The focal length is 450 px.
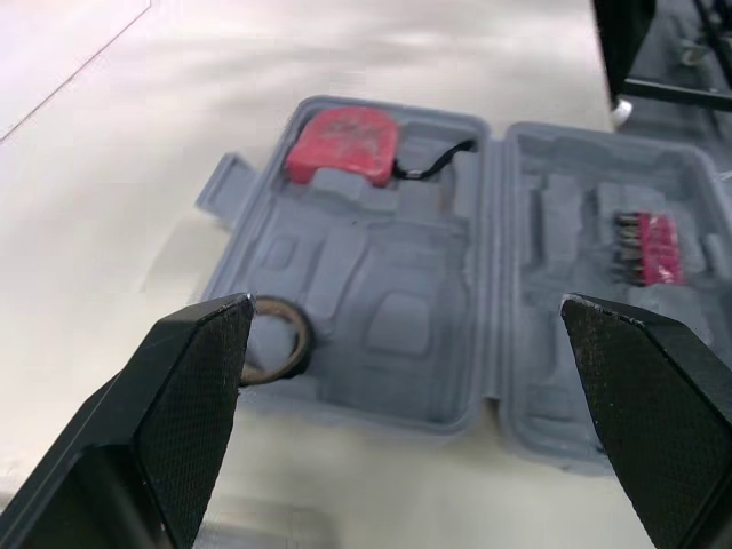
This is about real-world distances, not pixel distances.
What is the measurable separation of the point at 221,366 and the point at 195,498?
0.071 feet

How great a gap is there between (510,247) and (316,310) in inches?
3.80

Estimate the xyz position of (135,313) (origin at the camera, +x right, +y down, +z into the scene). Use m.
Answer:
(-0.104, 0.018, 0.203)

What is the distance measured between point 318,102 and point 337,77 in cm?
5.8

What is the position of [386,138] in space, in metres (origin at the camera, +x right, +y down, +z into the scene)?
(0.012, -0.078, 0.260)

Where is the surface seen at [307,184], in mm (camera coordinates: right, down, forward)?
(-33, -50, 252)

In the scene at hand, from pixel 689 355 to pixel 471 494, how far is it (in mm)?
116

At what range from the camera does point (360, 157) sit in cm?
25.0

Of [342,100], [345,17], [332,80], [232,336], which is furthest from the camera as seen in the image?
[345,17]

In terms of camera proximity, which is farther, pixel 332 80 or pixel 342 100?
pixel 332 80

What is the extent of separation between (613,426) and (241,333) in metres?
0.074

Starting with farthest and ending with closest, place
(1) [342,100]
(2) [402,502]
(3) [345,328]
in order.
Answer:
(1) [342,100], (3) [345,328], (2) [402,502]

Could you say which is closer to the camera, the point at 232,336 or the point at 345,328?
the point at 232,336

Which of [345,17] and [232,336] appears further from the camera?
[345,17]

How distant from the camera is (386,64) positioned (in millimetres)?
341

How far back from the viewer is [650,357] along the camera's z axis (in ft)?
0.232

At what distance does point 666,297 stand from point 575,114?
0.160 m

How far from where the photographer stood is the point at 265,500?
6.23 inches

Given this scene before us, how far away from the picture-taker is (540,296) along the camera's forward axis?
8.17 inches

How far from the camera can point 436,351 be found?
0.192 meters

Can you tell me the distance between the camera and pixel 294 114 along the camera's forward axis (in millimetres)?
275

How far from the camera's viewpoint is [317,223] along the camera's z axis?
0.233 m

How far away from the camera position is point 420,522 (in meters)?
0.156
